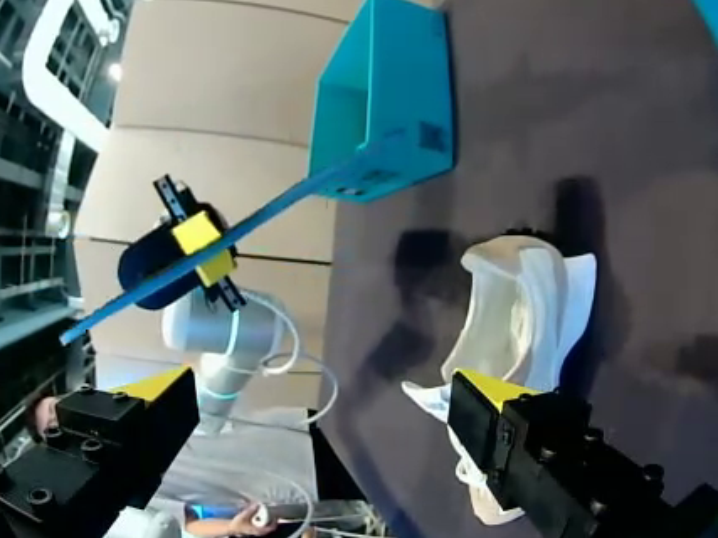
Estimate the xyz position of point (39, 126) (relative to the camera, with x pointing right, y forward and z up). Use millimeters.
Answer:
(-5263, 3715, 2296)

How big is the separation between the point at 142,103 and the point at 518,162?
78.80 inches

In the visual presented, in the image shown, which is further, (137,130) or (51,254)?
(51,254)

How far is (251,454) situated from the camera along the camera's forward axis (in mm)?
853

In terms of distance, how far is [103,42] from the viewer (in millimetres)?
4083

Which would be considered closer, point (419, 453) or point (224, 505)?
point (419, 453)

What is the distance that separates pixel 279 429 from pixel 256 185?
1263 millimetres

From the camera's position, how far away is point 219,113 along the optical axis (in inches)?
68.74

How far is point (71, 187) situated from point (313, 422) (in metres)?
6.74

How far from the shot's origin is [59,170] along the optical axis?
4266mm

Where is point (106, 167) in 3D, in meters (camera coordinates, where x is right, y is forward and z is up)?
(-1.327, 1.472, 0.526)

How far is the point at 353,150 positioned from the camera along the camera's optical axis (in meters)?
0.82

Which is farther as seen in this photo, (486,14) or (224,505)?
(224,505)

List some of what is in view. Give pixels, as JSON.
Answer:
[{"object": "shoe", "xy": [520, 311]}]

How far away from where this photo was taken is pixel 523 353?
239 millimetres

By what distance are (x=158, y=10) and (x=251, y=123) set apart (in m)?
0.91

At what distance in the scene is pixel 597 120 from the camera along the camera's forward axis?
0.26 metres

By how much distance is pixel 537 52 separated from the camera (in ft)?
1.06
